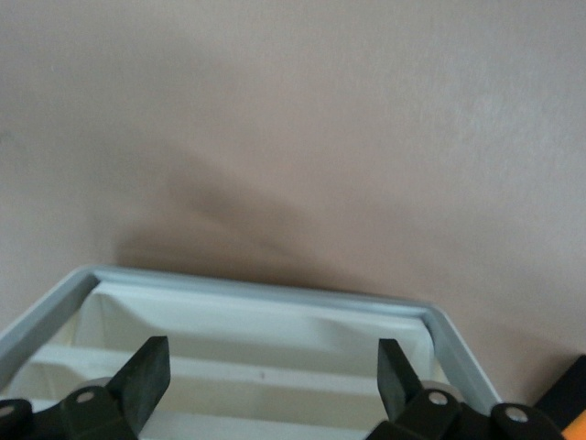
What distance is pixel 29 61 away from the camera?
0.228 m

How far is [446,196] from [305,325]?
140mm

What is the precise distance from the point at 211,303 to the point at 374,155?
0.521 ft

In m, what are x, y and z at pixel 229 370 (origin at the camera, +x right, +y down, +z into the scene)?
(-0.038, 0.084, 0.203)

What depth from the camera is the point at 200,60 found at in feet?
0.733

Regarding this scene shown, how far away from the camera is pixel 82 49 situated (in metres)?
0.224

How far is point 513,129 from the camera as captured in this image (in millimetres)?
233

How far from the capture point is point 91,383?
131 mm

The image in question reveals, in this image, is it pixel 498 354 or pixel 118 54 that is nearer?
pixel 118 54

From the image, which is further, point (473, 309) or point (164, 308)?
point (473, 309)

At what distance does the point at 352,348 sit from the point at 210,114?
0.201m

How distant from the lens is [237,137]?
0.242m

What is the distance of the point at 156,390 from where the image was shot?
138 millimetres

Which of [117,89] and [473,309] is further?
[473,309]

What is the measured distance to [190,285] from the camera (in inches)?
10.54

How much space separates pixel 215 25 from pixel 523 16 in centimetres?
18.4

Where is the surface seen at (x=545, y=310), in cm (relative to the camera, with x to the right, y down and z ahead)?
(20.2, 7.0, 28.5)
